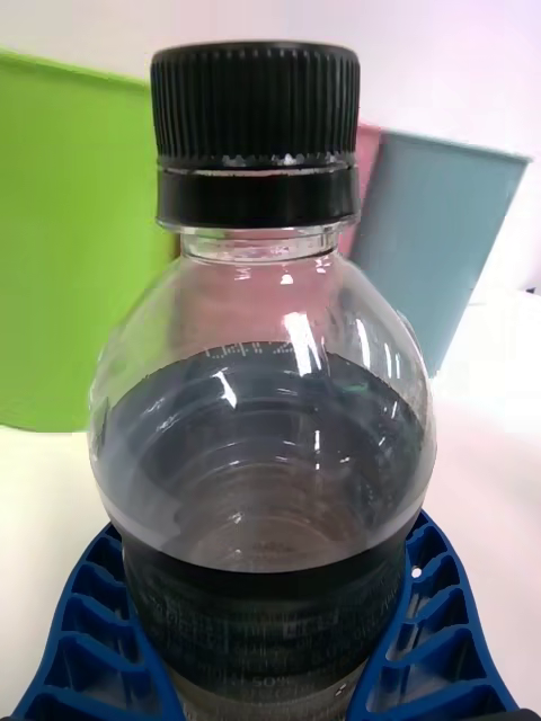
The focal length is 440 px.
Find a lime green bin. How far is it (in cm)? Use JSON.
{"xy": [78, 174], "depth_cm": 23.0}
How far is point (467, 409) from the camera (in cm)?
42.2
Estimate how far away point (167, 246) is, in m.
0.302
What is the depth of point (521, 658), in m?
0.215
